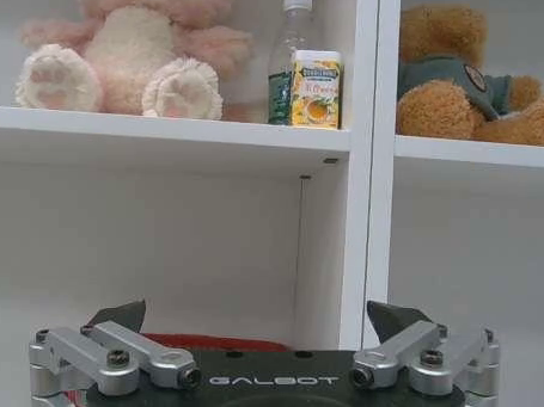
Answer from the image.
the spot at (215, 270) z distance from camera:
0.614 metres.
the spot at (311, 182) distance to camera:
0.570 metres.
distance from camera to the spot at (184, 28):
0.534 metres.
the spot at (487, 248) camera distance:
0.657 metres.
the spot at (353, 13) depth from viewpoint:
0.415 metres.
